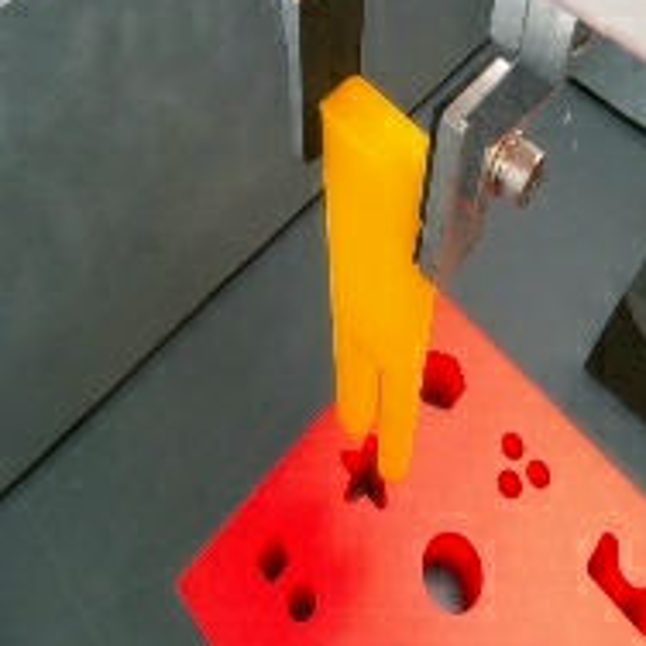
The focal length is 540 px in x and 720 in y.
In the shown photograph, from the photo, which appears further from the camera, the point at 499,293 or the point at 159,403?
the point at 499,293

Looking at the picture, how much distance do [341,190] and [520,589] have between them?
23.4 cm

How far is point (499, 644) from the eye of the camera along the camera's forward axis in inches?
11.68

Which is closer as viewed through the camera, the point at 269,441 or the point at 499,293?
the point at 269,441

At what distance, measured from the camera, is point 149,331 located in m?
0.429

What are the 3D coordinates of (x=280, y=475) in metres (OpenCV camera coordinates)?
(-0.027, 0.071, 0.341)

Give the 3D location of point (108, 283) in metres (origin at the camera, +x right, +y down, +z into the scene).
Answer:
(-0.160, -0.022, 0.407)

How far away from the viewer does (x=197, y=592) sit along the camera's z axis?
0.313m

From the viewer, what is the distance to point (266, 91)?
46.1cm

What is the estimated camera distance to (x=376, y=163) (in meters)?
0.140

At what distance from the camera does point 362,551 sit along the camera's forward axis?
0.320 m

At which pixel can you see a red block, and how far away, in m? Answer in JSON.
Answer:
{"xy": [469, 558], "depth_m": 0.329}

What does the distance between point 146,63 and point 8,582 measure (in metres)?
0.287

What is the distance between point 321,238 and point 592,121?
1.019ft

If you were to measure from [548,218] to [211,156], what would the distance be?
308 millimetres

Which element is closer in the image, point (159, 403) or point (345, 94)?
point (345, 94)

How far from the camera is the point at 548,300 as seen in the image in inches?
17.81

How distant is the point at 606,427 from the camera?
40.2 centimetres
